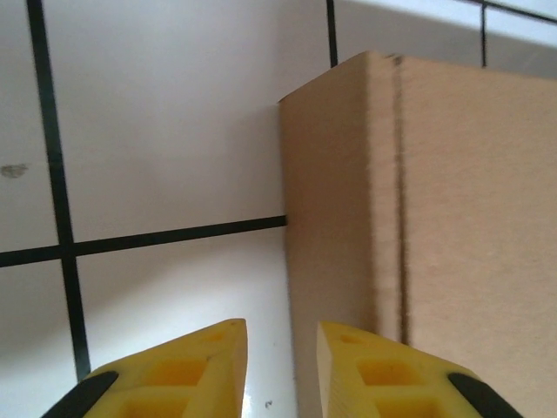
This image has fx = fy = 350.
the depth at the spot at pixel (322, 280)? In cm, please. 10.9
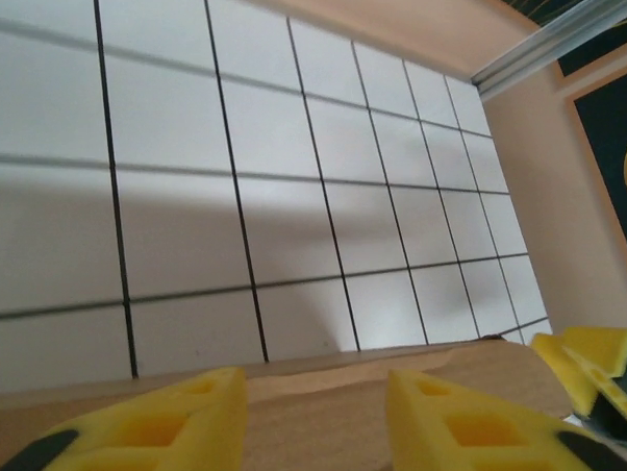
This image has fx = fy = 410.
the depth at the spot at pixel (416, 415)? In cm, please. 7.2
